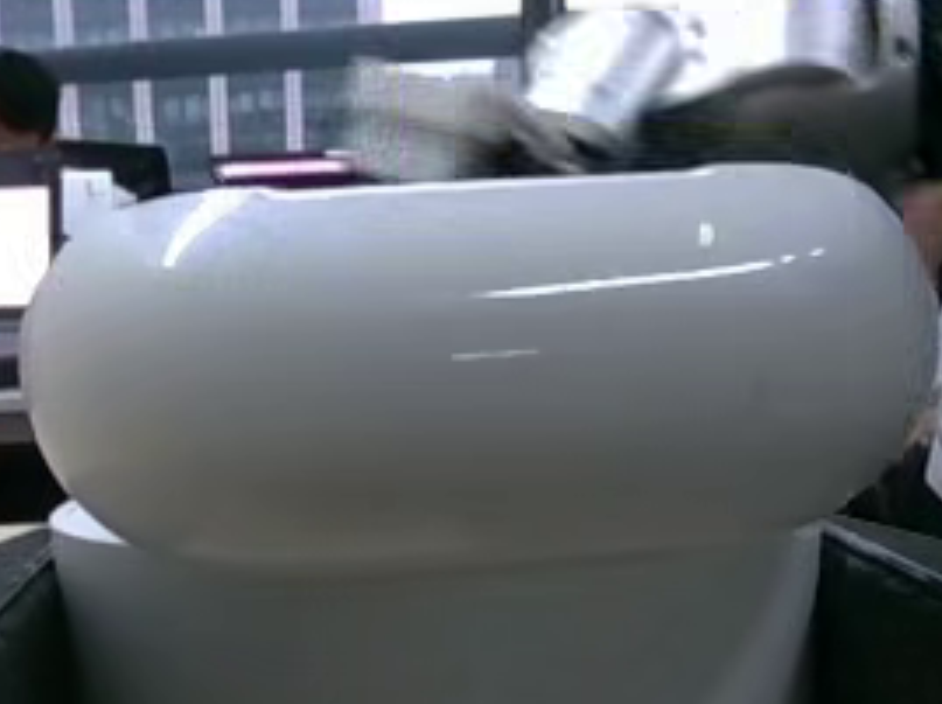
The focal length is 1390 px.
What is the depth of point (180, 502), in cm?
8.0
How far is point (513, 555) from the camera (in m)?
0.083
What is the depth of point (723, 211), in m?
0.081
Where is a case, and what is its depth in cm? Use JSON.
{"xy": [481, 369], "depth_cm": 7.6}
